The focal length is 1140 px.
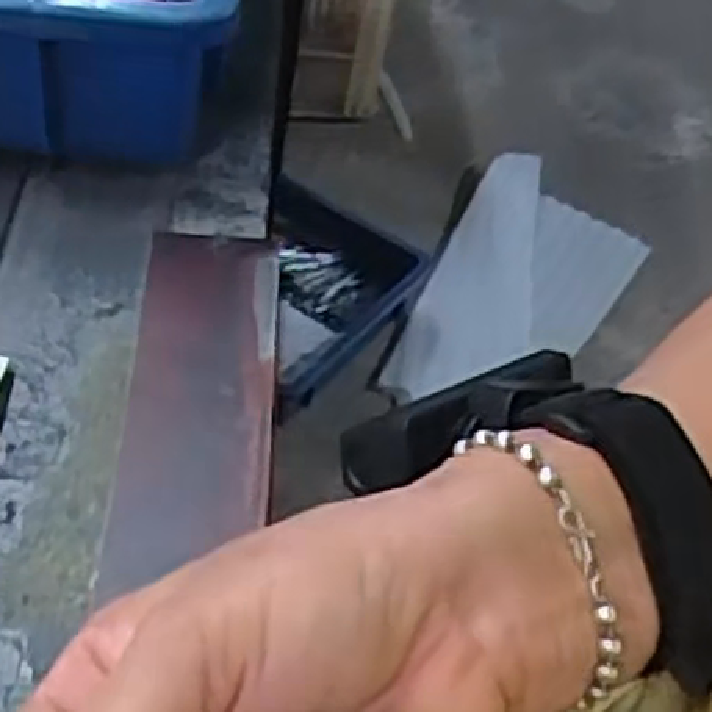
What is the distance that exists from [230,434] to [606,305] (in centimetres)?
111.5

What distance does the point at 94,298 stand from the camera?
40.7 centimetres

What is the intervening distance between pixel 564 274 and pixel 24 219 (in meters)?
1.112

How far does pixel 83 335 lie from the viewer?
39.4cm

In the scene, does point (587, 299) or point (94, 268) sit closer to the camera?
point (94, 268)

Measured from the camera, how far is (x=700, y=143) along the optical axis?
169.5cm

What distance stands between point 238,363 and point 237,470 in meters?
0.043

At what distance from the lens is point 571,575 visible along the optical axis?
0.826ft

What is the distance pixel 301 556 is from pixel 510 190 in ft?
4.497

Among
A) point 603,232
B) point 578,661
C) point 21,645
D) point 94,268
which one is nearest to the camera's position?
point 578,661

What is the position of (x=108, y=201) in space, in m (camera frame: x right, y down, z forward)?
(-0.098, -0.061, 0.448)

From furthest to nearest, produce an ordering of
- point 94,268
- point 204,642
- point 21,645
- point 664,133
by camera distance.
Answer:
1. point 664,133
2. point 94,268
3. point 21,645
4. point 204,642

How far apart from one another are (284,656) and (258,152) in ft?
0.982

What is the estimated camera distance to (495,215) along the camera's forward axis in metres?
1.505

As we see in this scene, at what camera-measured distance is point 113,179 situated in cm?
45.4

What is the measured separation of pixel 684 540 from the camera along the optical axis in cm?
27.1

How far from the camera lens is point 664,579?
0.881ft

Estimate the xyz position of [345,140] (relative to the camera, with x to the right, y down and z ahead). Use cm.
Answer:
(-1.7, -30.1, 161.8)

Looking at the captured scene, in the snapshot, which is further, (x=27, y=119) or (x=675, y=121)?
(x=675, y=121)

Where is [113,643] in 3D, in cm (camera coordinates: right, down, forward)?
(-5.2, 6.1, 23.9)

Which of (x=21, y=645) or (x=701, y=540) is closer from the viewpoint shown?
(x=701, y=540)

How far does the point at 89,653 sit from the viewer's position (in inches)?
9.50

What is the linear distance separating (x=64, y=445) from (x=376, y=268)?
0.998 m
